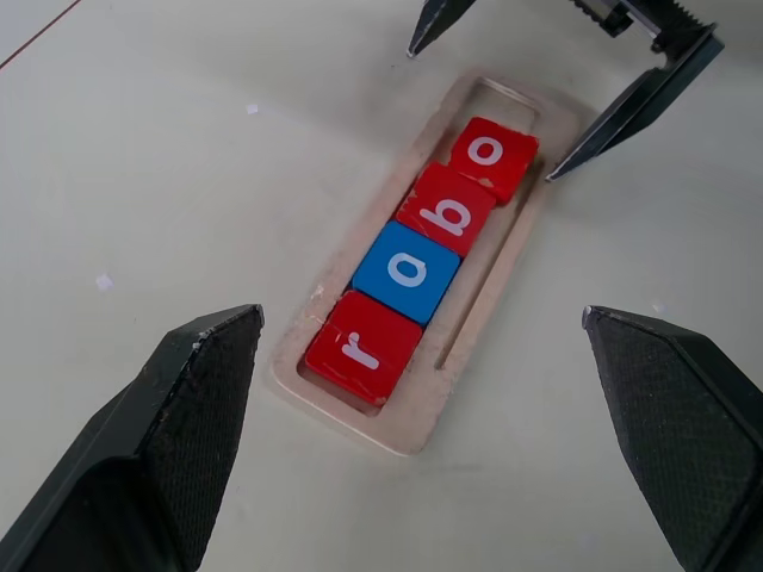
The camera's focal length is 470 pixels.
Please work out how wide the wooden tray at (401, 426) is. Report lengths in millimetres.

Probably around 61 mm.

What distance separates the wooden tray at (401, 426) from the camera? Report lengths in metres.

0.156 m from the camera.

